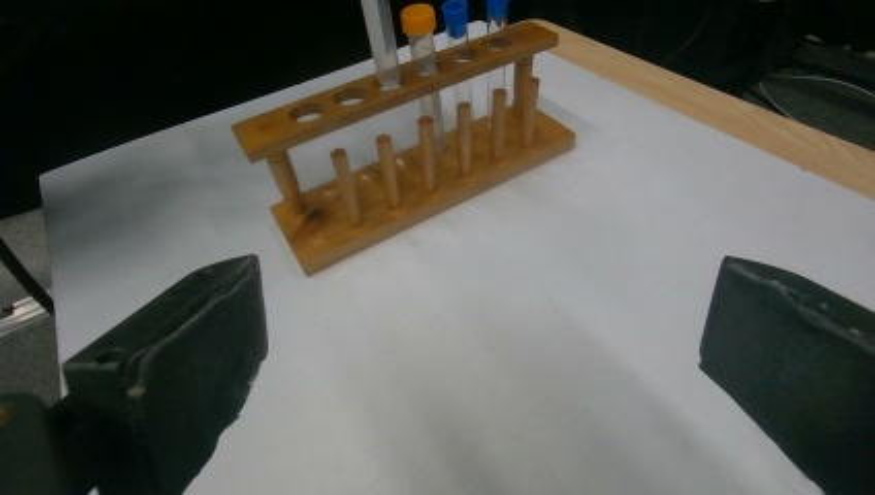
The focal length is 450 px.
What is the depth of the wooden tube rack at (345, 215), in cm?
31.4
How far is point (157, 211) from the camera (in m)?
0.358
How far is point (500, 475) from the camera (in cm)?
20.9
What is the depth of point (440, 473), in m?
0.211
